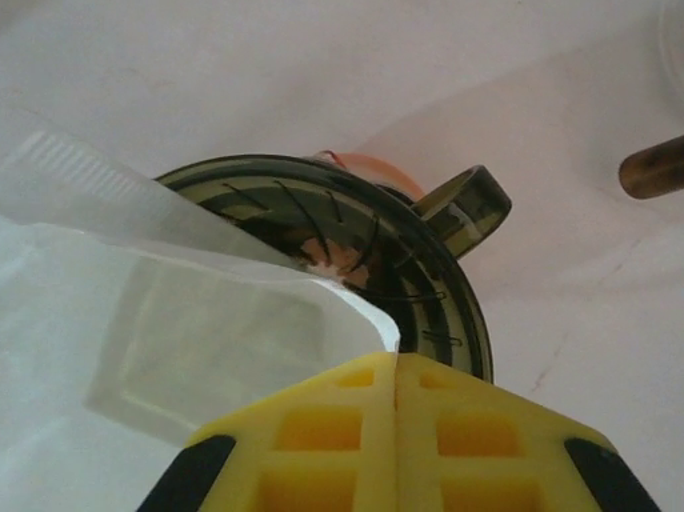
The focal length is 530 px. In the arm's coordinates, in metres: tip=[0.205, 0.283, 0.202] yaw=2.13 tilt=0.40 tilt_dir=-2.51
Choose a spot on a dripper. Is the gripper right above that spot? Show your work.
Dripper: at (454, 286)
Spot straight below the gripper: (402, 310)
Offset right in the picture ~ 0.011 m
Offset up in the picture ~ 0.011 m
Picture right, in the arm's axes = (cos(yaw), sin(yaw)) = (cos(2.13), sin(2.13)) = (-0.531, 0.848)
Picture up, in the arm's axes = (-sin(yaw), cos(yaw)) = (-0.848, -0.531)
Move = offset right * picture right + offset up * picture up = 0.011 * (-0.531, 0.848) + 0.011 * (-0.848, -0.531) = (-0.015, 0.003) m
Goal = tip + move = (0.205, 0.283) + (-0.015, 0.003) = (0.190, 0.286) m
Distance to move = sqrt((-0.015)**2 + 0.003**2) = 0.015 m
Lined up (within 0.02 m)? 0.015 < 0.02, so yes
